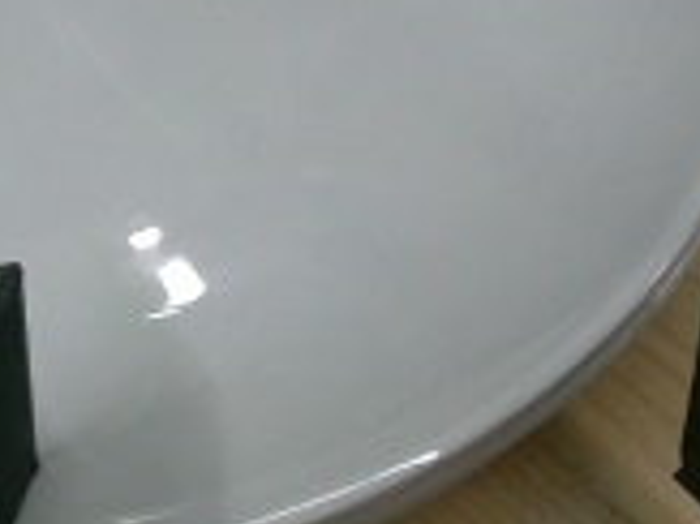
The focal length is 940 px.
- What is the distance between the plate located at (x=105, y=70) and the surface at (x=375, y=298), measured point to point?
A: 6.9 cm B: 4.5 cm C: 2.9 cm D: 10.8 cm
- A
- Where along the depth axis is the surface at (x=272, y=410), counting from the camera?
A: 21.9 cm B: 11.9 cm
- B
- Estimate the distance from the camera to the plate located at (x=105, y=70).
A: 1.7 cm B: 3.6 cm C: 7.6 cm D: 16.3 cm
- D
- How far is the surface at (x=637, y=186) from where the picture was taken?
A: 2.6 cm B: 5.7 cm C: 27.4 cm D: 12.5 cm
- D
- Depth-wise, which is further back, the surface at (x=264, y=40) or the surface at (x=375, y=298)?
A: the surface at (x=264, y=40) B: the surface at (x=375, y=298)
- A
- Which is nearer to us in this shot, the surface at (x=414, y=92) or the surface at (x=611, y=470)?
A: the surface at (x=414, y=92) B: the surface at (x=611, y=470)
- B
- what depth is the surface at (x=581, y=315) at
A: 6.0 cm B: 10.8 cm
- B
